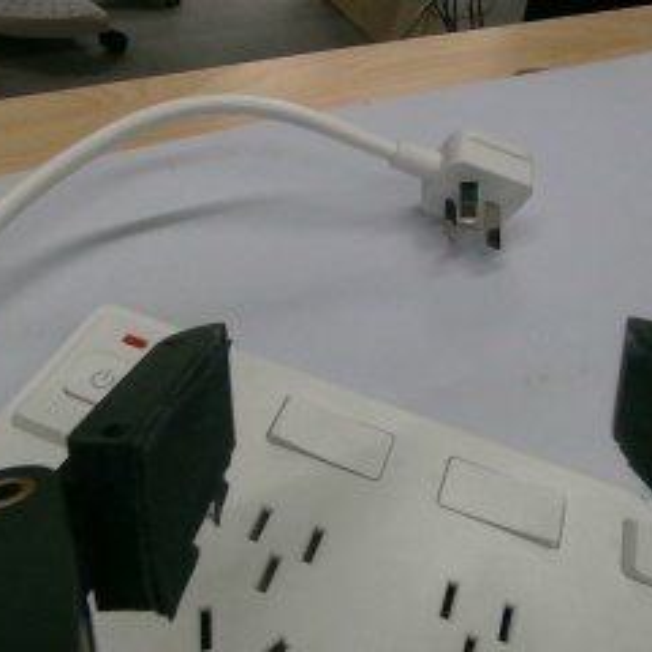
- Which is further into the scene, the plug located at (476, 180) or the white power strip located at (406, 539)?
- the plug
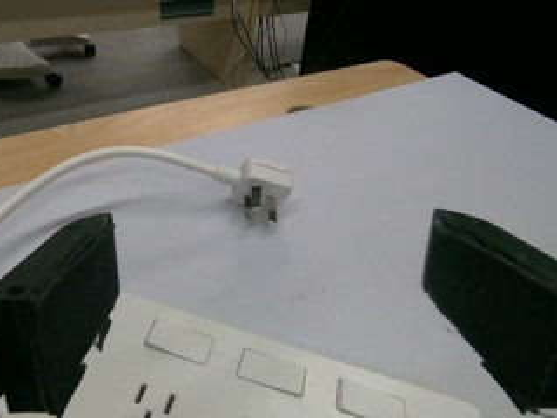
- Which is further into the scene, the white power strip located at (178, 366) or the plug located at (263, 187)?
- the plug
